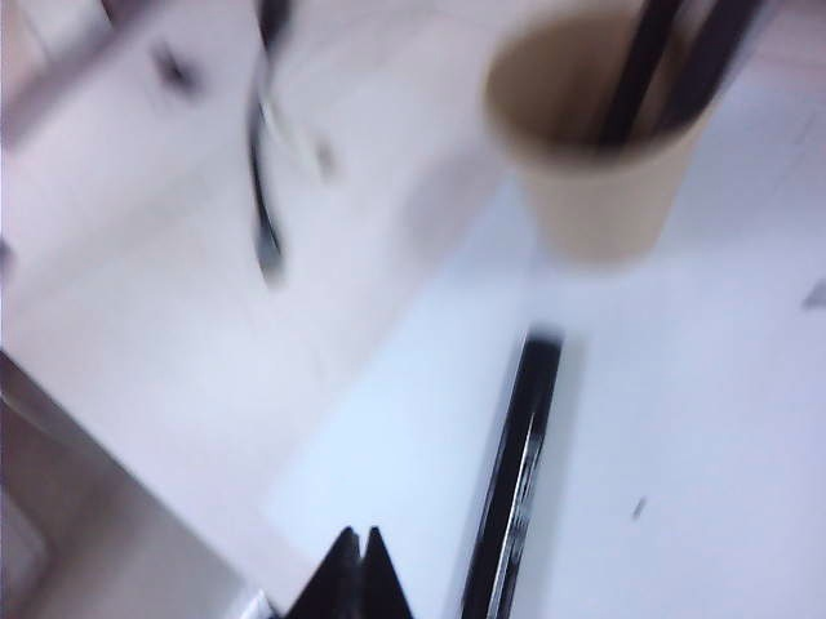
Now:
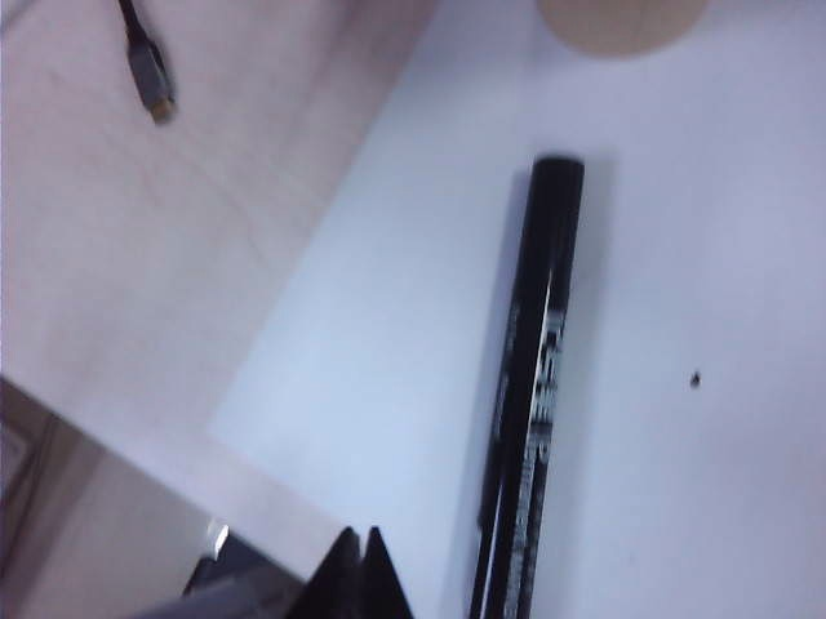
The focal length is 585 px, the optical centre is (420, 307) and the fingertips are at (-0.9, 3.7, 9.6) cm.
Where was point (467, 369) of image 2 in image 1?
[466, 481]
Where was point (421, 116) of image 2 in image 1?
[451, 295]
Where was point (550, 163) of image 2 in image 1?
[536, 344]
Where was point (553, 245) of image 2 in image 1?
[536, 391]
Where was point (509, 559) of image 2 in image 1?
[484, 618]
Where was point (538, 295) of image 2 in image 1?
[522, 427]
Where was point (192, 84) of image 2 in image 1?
[299, 263]
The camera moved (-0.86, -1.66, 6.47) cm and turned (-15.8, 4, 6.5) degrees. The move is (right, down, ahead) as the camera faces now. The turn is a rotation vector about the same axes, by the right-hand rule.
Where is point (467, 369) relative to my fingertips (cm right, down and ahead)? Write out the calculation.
Same point in image 1: (466, 481)
Lens distortion: small
Corrected for the turn = (466, 481) rotated by (15.8, -4, -6.5) degrees = (433, 311)
Shift in y = 311 - 369 = -58 px
Pixels from centre = 311 - 307 = 4 px
Depth = (focal length · move down - pixels from centre · move ahead) / shift = (585 · (-1.66) - 4 · 6.47) / (-58) = (-971.1 - 25.88) / (-58) = -996.98 / (-58) = 17.2 cm
Right of the camera = (x - centre x) · depth / focal length = (467 - 420) · 17.2 / 585 = 1.4 cm
Down from the camera = (y - centre y) · depth / focal length = (369 - 307) · 17.2 / 585 = 1.8 cm
From the fingertips = (right, down, depth) - fingertips = (1.4, 1.8, 17.2) - (-0.9, 3.7, 9.6) = (2.3, -1.9, 7.6) cm
If I closed now, would that point be between the fingertips? no
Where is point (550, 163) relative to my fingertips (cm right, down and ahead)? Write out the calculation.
Same point in image 1: (536, 344)
Lens distortion: small
Corrected for the turn = (536, 344) rotated by (15.8, -4, -6.5) degrees = (490, 170)
Shift in x = 490 - 550 = -60 px
Pixels from centre = 490 - 420 = 70 px
Depth = (focal length · move right - pixels from centre · move ahead) / shift = (585 · (-0.86) - 70 · 6.47) / (-60) = (-503.1 - 452.9) / (-60) = -956 / (-60) = 15.9 cm
Right of the camera = (x - centre x) · depth / focal length = (550 - 420) · 15.9 / 585 = 3.5 cm
Down from the camera = (y - centre y) · depth / focal length = (163 - 307) · 15.9 / 585 = -3.9 cm
From the fingertips = (right, down, depth) - fingertips = (3.5, -3.9, 15.9) - (-0.9, 3.7, 9.6) = (4.4, -7.6, 6.3) cm
If I closed now, would that point be between the fingertips? no
